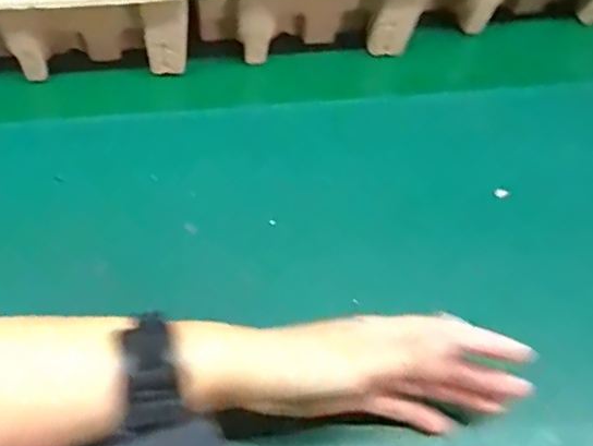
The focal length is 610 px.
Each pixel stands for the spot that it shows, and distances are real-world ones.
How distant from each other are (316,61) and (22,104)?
11.72 inches

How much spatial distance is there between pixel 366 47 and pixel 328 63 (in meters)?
0.045

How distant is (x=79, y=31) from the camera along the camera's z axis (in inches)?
21.34

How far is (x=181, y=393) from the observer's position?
1.122ft

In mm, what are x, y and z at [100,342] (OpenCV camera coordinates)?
(-110, 67, 339)

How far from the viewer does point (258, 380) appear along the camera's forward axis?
0.347 m

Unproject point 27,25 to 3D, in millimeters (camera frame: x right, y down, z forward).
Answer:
(-238, -175, 493)

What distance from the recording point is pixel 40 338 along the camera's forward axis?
328 millimetres

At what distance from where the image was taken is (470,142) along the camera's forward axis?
584 millimetres

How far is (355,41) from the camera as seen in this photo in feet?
2.085

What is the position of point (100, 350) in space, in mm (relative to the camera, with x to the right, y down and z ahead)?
(-109, 70, 336)

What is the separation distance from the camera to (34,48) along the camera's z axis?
52.2 centimetres

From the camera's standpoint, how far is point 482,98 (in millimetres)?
595

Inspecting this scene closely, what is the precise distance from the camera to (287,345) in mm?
355
